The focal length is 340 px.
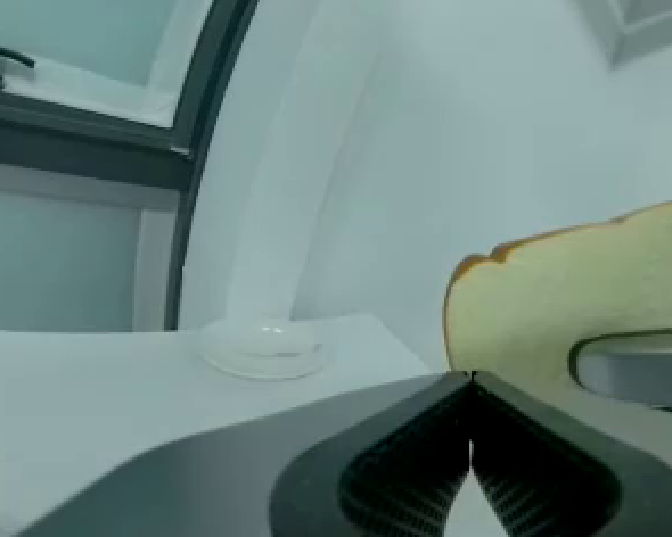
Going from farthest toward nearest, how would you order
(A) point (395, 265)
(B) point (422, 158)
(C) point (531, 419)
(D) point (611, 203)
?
(D) point (611, 203) > (A) point (395, 265) > (B) point (422, 158) > (C) point (531, 419)

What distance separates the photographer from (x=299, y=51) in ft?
1.199

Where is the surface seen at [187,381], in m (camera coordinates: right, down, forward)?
(-0.173, 0.130, 0.415)

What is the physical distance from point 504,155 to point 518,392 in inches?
29.42

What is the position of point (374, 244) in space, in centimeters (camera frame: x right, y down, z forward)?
(6.8, -4.2, 63.1)

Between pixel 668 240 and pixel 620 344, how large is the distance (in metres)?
0.057

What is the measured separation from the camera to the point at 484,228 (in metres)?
0.787

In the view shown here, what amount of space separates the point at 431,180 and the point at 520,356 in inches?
20.81

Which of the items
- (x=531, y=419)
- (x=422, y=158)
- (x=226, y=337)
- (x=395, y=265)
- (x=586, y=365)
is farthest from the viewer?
(x=395, y=265)

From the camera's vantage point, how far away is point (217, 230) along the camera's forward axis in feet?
1.767

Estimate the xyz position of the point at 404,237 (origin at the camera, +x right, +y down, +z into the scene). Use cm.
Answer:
(12.9, -5.8, 66.1)

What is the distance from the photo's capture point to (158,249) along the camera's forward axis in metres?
0.750

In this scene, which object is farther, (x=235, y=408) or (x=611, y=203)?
(x=611, y=203)

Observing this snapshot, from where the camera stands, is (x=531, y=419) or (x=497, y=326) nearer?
(x=531, y=419)

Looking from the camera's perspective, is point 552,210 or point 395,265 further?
point 552,210

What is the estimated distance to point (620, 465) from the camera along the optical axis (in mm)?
47

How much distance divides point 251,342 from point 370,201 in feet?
0.930

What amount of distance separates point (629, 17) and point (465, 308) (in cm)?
133.7

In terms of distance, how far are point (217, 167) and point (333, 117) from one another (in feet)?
0.742

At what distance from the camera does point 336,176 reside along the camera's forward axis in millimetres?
519

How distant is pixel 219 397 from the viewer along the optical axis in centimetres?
40.8

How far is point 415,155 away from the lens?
57.2 cm

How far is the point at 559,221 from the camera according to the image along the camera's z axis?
99.3 centimetres
